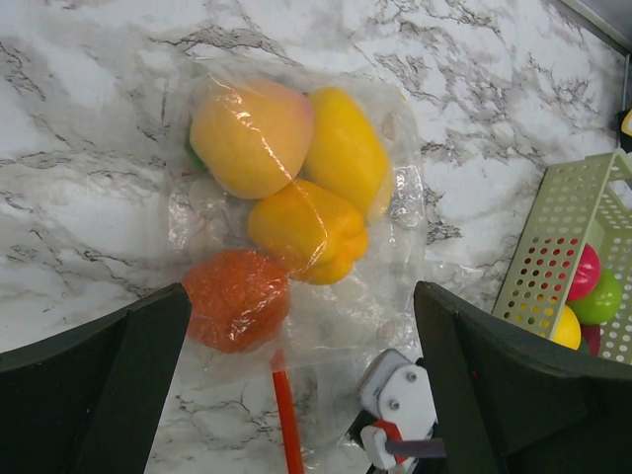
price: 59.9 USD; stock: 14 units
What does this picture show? A gripper is over a marbled surface with a clear plastic bag of toy-like fruit and vegetables, and a green basket holding more colourful items is at the right.
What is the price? The price is 59.9 USD.
hmm, the zip-top bag at <395, 296>... left of my hand or right? Right.
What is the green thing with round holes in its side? It is a plastic basket.
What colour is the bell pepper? The bell pepper is yellow-orange.
